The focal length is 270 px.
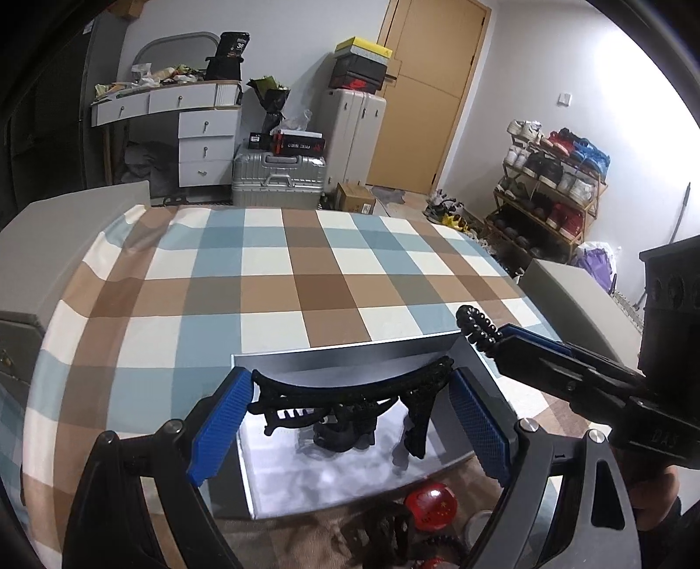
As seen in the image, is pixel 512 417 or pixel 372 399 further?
pixel 372 399

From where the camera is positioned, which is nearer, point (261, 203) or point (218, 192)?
point (261, 203)

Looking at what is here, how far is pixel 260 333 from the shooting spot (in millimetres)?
244

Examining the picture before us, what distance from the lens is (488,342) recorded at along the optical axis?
0.367ft

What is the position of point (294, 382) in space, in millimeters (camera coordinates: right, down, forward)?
(-40, 59, 182)

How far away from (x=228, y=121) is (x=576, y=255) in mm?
2001

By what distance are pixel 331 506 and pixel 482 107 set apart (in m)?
2.586

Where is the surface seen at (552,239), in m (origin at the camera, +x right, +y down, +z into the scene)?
(1.197, -0.353, 1.240)

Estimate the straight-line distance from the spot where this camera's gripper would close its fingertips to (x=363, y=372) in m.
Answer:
0.075

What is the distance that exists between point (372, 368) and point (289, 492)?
0.112 metres

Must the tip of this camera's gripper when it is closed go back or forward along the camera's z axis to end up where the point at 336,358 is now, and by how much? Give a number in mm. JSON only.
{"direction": "forward", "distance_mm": 51}

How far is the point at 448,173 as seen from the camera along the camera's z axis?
2.204 metres

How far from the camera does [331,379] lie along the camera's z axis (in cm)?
19.2

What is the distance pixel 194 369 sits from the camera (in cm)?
19.6

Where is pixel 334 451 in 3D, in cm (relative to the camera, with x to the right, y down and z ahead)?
(-1.2, 10.8, 17.0)

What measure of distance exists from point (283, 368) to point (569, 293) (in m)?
0.515

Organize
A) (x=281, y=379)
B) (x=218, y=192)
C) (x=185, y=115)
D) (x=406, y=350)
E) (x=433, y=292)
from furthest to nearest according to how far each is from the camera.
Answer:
1. (x=218, y=192)
2. (x=185, y=115)
3. (x=433, y=292)
4. (x=406, y=350)
5. (x=281, y=379)

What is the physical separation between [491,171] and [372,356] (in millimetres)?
2159

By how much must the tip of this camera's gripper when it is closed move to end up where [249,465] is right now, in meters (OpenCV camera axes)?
(-0.070, 0.080, 0.020)

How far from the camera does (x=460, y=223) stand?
1.591 metres

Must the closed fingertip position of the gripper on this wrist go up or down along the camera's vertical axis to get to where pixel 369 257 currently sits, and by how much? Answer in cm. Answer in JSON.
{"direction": "up", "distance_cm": 9.6}

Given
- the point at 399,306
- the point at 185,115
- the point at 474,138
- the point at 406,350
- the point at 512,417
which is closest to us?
the point at 512,417

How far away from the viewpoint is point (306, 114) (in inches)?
51.79

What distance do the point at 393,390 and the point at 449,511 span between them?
0.134 metres

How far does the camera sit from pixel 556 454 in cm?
5.2

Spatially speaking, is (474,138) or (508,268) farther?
(474,138)

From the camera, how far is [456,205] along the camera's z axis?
1.889 meters
